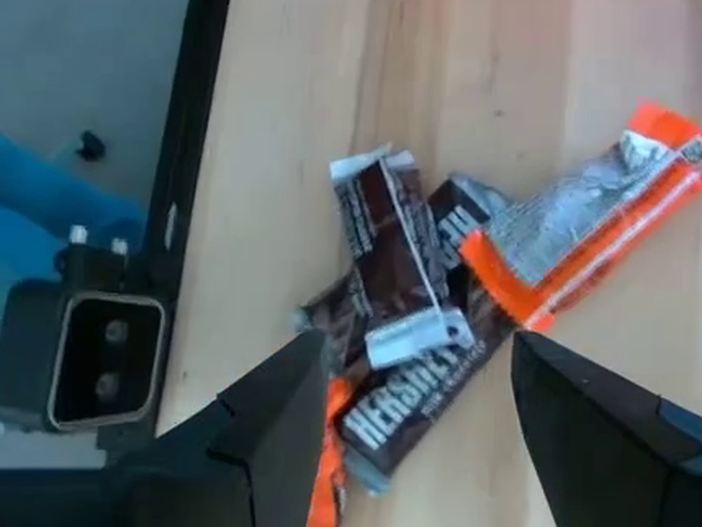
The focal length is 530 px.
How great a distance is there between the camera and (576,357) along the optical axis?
0.087 metres

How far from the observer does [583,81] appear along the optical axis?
0.183m

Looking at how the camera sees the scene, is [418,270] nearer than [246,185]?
Yes

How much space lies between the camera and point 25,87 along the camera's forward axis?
137.1 cm

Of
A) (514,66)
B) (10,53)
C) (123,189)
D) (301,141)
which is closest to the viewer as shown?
(514,66)

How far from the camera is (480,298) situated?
0.555 ft

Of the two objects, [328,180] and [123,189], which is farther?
[123,189]

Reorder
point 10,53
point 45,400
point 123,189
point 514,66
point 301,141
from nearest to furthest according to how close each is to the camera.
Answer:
1. point 45,400
2. point 514,66
3. point 301,141
4. point 123,189
5. point 10,53

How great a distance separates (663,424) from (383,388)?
0.113 meters

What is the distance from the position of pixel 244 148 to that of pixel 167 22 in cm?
124.4

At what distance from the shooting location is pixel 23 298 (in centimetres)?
17.1

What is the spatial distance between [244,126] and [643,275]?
160mm

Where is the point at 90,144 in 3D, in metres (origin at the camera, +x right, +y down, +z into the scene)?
(-0.582, -0.266, 1.231)

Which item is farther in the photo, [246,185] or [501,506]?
[246,185]

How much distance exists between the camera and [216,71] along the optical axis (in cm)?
22.9

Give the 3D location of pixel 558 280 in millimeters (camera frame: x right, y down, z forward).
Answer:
(64, 5, 159)

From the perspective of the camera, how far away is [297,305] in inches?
7.92

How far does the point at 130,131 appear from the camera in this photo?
1.251 metres

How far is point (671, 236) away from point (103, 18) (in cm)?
148.9

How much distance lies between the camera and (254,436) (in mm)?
66

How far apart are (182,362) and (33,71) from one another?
1464mm

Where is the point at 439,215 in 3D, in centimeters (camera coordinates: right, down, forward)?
(3.0, -1.6, 18.0)

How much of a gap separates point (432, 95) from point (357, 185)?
4.8 cm
